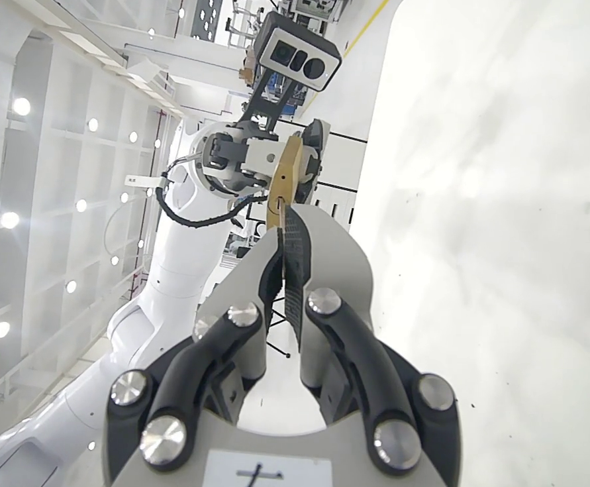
### How far does the lock located at (284,171) lie from the point of view of this shot? (in inches)
6.2in

### From the lock located at (284,171), how far is the spot at pixel (1,193)? (in inches)
174.8in

### Range to the spot at pixel (545,224)? (in inches)
8.6in

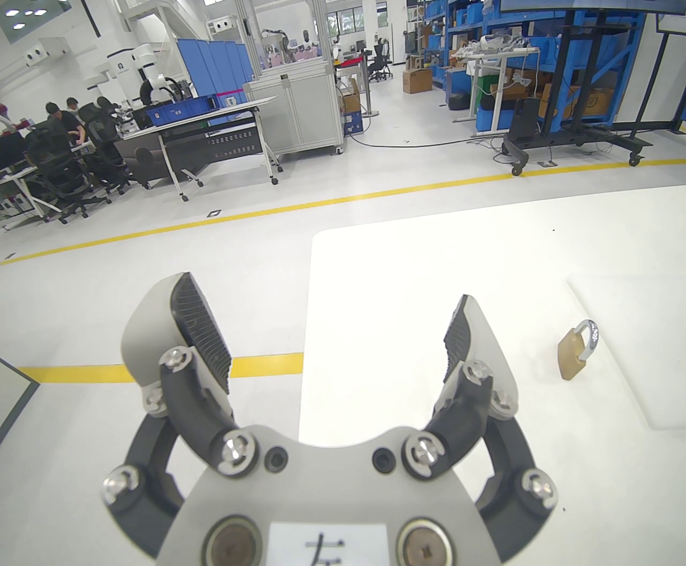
### How far does the brass padlock located at (575,350) lie from the point of view of this shot? (in inches)
9.6in

### From the brass padlock located at (575,350), how far is the grey floor located at (134,268)? (in inches)
95.9in

### Range to the spot at pixel (380,90)? (in inches)
202.1in

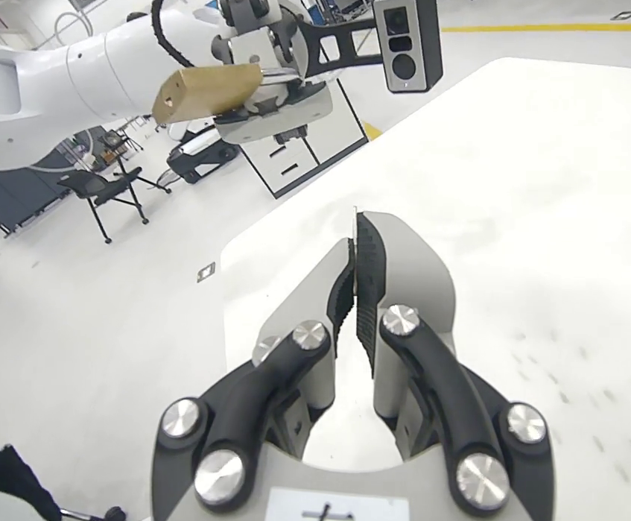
### How far does the spot at pixel (487,425) lie from the point of view of this shot? (in inches)
2.5in

### From the spot at pixel (208,410), how far is the spot at pixel (296,157)? (in inches)
85.3in

### Range to the spot at pixel (556,156)? (in inches)
13.3in

